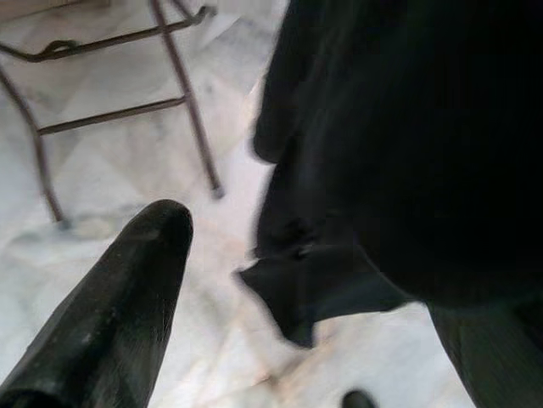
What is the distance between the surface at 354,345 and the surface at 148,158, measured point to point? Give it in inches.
About 26.0in.

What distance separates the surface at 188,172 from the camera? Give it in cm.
About 85.6cm.

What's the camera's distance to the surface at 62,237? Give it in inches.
About 33.7in.

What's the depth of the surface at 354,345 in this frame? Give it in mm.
About 674mm.

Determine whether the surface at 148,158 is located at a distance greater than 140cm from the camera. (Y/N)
N.

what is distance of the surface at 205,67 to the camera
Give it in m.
About 0.944m.

